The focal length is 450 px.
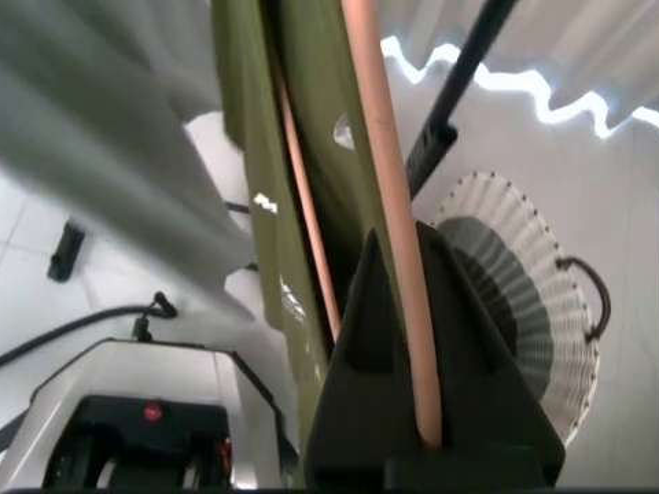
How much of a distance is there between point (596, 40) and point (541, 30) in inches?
5.51

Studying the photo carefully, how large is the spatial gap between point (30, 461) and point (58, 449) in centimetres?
4.1

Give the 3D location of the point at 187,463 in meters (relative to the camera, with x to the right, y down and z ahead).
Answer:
(-0.274, 0.421, 0.883)

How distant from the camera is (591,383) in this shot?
0.673 metres

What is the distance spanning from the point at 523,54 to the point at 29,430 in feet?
4.794

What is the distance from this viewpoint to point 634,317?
1173 millimetres

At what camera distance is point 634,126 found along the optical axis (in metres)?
1.306

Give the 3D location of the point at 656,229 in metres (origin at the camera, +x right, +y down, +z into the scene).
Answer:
(0.985, -0.052, 1.239)

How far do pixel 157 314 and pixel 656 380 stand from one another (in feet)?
4.389

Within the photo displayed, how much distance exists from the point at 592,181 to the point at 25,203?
1559 mm

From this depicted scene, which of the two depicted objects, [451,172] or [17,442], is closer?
[17,442]

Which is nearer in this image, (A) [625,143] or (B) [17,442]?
(B) [17,442]

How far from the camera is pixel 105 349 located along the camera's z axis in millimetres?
868

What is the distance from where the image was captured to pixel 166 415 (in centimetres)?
85.7

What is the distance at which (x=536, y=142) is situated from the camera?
1.282 meters

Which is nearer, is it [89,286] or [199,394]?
[199,394]

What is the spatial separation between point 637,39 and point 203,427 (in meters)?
1.340

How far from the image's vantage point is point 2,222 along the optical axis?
1.159 m

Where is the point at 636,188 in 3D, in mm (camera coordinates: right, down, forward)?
(939, -179, 1267)

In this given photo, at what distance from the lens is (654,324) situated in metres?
1.171

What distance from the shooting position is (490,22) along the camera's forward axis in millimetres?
318
